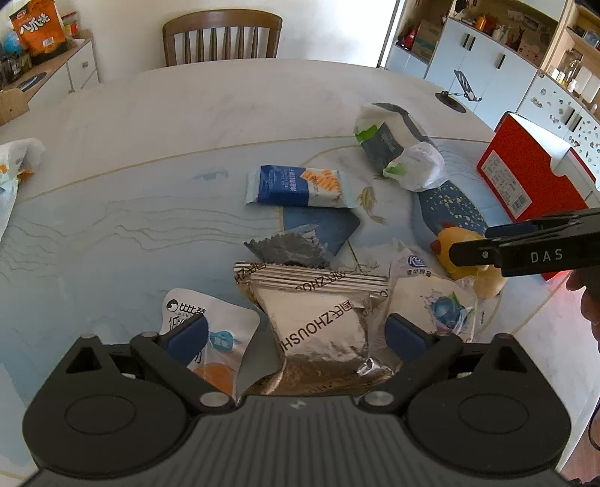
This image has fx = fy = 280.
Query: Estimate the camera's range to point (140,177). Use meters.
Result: 0.245
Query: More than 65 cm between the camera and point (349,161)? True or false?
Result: False.
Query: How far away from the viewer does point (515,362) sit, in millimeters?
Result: 64
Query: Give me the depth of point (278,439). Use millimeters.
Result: 47
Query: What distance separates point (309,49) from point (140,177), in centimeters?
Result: 114.8
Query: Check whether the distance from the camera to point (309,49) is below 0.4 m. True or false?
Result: False.
